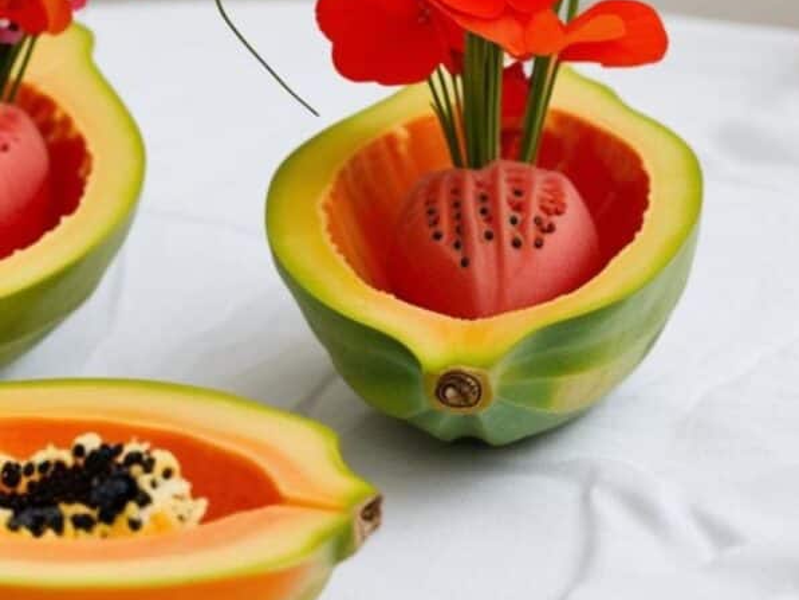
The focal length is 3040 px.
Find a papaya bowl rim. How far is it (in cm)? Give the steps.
Pixel: (508, 328)
Endpoints: (274, 248), (701, 203)
Apparent size = √((701 - 274)² + (248 - 203)²) = 429 px
Physical size ≈ 14.2 cm
Depth = focal length · physical size / apparent size = 3040 · 14.2 / 429 = 100.6 cm
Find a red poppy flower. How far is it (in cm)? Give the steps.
Pixel: (582, 32)
Endpoints: (461, 22), (665, 35)
Apparent size = √((665 - 461)² + (35 - 22)²) = 204 px
Physical size ≈ 6.6 cm
Depth = focal length · physical size / apparent size = 3040 · 6.6 / 204 = 98.4 cm
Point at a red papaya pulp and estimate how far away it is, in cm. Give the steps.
Pixel: (494, 239)
Endpoints: (389, 255), (594, 228)
Apparent size = √((594 - 389)² + (255 - 228)²) = 207 px
Physical size ≈ 6.9 cm
Depth = focal length · physical size / apparent size = 3040 · 6.9 / 207 = 101.3 cm
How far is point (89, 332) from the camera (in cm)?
110.2
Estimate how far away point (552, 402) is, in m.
0.977
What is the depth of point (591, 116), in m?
1.088
